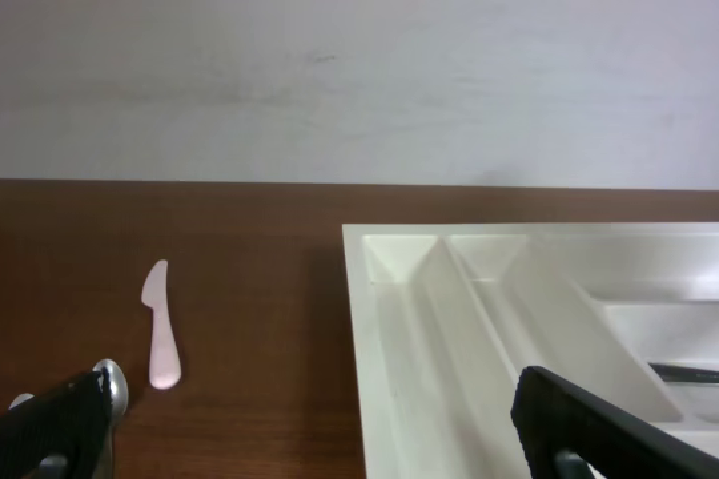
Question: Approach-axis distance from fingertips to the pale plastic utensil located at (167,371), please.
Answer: 6.4 in

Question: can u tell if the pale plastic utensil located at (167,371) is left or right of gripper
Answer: Left

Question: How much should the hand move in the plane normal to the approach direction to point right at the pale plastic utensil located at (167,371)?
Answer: 4.1 in left, 5.8 in down

